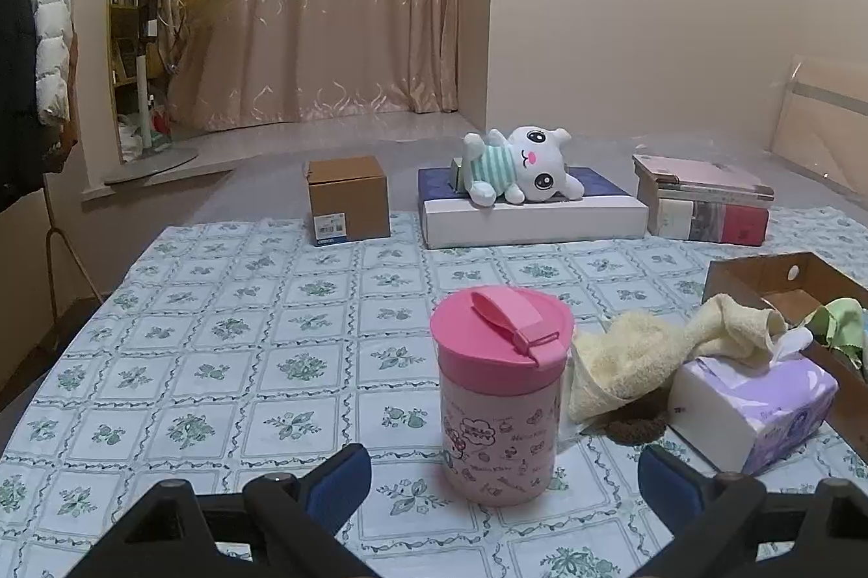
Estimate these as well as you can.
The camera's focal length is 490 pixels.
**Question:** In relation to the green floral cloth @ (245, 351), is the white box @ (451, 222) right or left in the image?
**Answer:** Right.

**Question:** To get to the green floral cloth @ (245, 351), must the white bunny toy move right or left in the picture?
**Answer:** Left.

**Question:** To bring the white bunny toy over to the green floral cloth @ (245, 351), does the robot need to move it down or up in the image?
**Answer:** Down.

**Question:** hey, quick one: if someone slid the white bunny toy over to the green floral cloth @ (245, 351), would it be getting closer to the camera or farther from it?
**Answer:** Closer.

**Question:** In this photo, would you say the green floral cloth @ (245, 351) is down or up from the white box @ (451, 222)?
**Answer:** Down.

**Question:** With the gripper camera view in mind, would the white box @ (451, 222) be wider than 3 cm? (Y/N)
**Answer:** Y.

